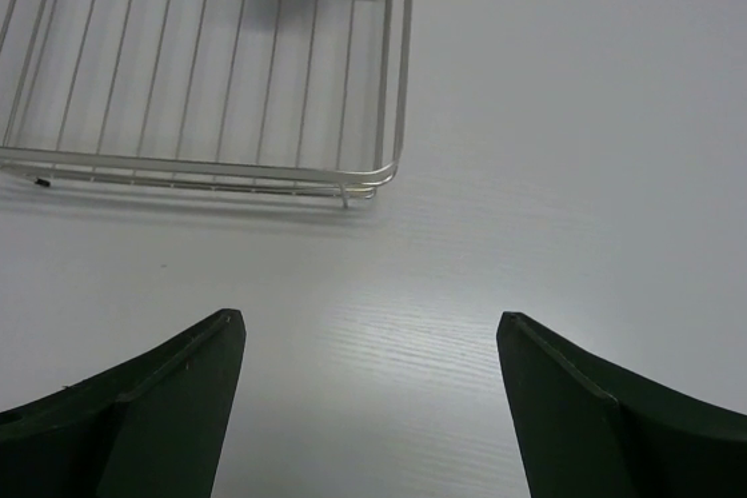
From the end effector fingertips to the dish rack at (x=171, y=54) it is three hundred eighty millimetres.
